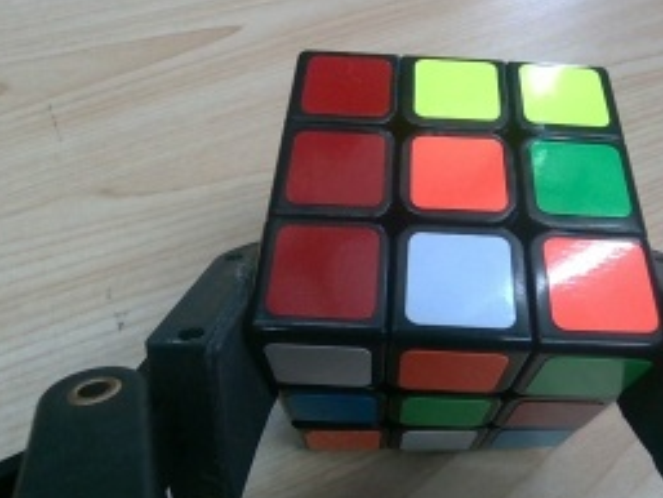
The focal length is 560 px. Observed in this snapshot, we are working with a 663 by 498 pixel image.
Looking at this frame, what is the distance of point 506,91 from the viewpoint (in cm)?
8.8

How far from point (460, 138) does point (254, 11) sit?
0.139 meters

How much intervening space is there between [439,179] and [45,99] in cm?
14.2

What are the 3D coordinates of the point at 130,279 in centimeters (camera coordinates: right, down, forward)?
(-4.9, 0.8, 14.4)

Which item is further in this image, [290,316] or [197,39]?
[197,39]

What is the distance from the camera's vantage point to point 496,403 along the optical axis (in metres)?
0.083

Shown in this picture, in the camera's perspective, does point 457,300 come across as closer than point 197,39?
Yes

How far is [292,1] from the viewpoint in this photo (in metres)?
0.202

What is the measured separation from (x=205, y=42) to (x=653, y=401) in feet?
0.554

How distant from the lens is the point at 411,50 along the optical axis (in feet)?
0.620

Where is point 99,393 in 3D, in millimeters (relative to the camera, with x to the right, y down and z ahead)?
(-28, 17, 70)

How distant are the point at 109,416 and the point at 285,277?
0.026 meters

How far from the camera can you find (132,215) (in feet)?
0.504

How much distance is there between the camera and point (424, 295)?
72 millimetres

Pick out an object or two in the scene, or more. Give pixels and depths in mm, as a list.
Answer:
- cube (460, 218): 78 mm

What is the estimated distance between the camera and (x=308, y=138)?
0.086 m

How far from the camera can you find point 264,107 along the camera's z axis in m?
0.175

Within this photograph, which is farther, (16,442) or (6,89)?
(6,89)
